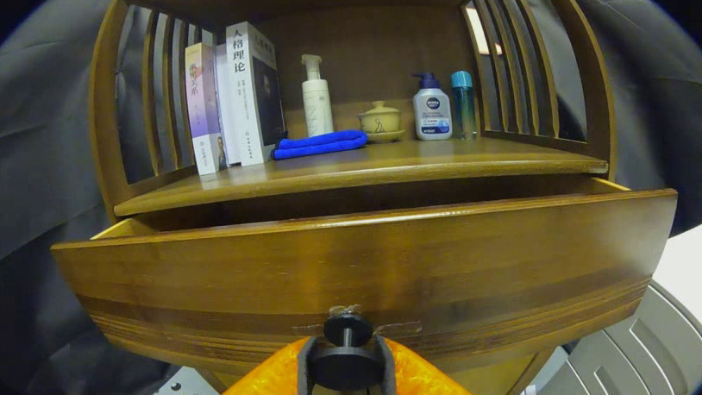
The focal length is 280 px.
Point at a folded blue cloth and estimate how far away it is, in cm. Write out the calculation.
Position in the image: (320, 144)
Edges: (273, 150), (367, 137)
Span in pixels = sqrt((367 - 273)^2 + (150 - 137)^2) = 95 px
True span: about 13.3 cm
Depth = focal length * true span / span in pixels = 280 * 13.3 / 95 = 39.2 cm
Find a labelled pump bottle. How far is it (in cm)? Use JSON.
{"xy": [432, 109], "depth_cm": 41.3}
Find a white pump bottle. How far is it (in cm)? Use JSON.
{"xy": [316, 96], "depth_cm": 39.9}
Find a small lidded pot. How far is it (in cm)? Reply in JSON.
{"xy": [381, 121], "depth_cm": 42.3}
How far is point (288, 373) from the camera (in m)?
0.103
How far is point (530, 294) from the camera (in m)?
0.140
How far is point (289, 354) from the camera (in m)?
0.119
